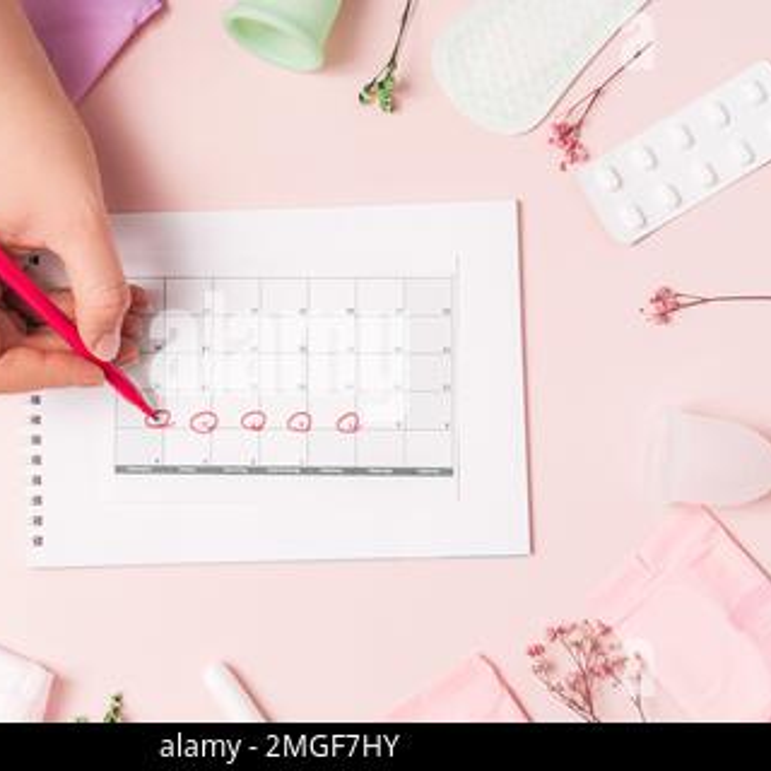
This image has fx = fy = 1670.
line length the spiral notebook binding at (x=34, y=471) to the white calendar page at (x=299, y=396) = 0.12 m
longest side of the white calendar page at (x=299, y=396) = 0.22 m
